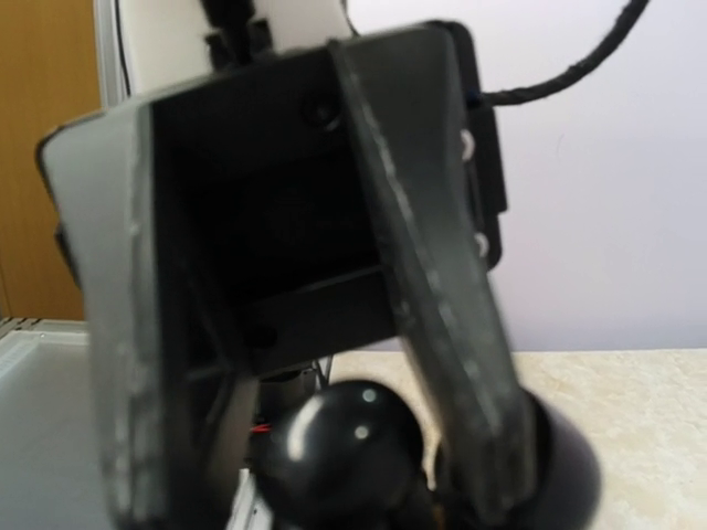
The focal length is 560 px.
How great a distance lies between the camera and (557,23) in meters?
0.68

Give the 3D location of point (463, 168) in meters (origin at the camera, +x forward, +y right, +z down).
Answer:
(0.074, 0.015, -0.013)

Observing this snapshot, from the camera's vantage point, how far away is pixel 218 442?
0.08 metres

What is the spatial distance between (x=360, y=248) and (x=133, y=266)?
0.07m

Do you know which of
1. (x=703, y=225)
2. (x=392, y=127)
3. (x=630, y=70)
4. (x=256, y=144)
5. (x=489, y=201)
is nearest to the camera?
(x=392, y=127)

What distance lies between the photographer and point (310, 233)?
0.12 meters

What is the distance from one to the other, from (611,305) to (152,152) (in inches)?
33.40

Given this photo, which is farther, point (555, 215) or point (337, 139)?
point (555, 215)

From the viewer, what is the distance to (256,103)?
0.10 meters

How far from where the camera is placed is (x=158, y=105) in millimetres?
100

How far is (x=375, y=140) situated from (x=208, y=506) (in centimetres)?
5.4

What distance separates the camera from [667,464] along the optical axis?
1.763ft

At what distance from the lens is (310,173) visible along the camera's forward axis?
0.12 metres

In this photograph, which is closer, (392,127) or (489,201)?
(392,127)

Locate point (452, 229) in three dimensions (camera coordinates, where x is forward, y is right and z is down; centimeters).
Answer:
(6.4, 1.2, -0.4)

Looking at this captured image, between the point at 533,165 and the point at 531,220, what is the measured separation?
7.9 cm

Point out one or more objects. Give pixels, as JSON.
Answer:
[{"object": "glossy black rounded charging case", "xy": [344, 443]}]

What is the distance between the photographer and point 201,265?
107 mm
